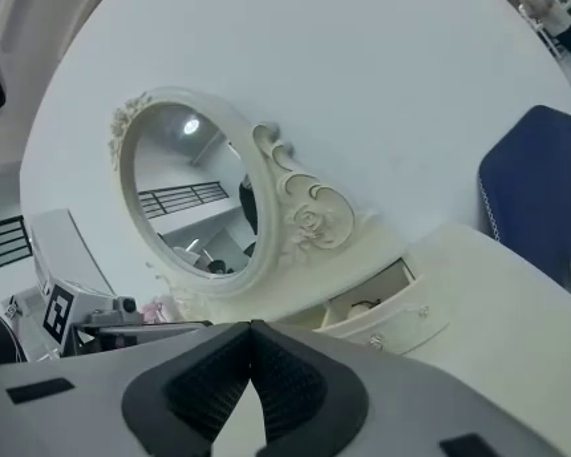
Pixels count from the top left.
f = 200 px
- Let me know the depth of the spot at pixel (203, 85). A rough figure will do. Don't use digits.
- Four hundred thirty-one millimetres.
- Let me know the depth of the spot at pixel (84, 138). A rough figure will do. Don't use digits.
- Six hundred eighteen millimetres.
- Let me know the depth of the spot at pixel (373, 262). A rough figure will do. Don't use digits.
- Three hundred millimetres.
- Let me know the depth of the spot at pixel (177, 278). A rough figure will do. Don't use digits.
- Five hundred eighty-six millimetres.
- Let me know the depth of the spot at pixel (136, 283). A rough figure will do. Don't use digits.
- Seven hundred forty-five millimetres.
